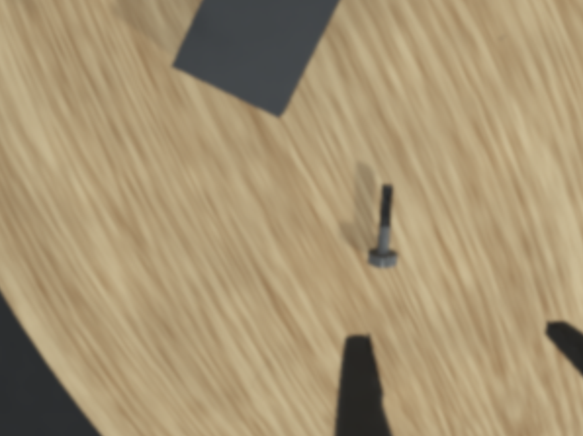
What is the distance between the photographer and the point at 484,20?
0.643 ft

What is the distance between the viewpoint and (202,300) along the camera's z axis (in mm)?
245

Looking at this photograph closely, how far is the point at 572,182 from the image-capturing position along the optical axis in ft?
0.705

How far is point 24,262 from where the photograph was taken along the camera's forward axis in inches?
9.77

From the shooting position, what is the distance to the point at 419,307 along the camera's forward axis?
23.9 cm

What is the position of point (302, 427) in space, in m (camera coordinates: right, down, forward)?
(0.006, 0.124, 0.266)

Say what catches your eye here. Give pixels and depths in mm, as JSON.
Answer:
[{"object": "bolt", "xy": [384, 227], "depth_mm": 217}]

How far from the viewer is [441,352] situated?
0.246m

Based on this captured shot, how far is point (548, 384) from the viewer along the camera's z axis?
0.250 meters

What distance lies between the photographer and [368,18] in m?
0.200
